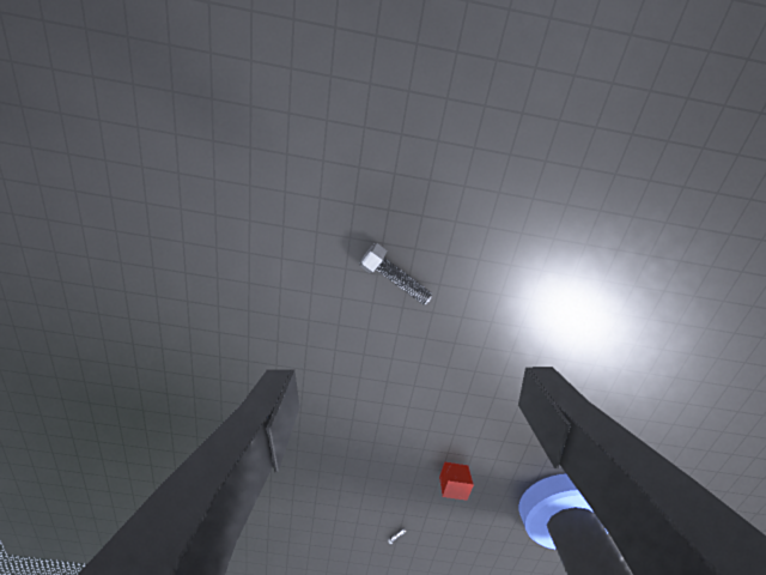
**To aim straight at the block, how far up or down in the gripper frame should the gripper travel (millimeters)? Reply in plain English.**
A correction of 202 millimetres down.

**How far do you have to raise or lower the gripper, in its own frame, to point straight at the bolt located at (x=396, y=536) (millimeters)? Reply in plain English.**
Around 311 millimetres down, I think.

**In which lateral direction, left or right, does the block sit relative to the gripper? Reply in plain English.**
I'm going with right.

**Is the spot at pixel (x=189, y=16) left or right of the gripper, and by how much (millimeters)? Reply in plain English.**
For the spot at pixel (x=189, y=16): 122 millimetres left.

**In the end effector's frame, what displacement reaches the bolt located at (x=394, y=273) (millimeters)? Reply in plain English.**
Estimate: 0 millimetres left, 2 millimetres up and 121 millimetres forward.

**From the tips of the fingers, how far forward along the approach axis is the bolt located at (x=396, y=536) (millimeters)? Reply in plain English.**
129 millimetres more.

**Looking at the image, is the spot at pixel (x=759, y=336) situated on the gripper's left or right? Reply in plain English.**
Right.

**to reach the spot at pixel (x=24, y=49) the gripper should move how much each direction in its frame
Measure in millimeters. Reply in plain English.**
228 millimetres left, 141 millimetres up and 140 millimetres forward from the fingertips.

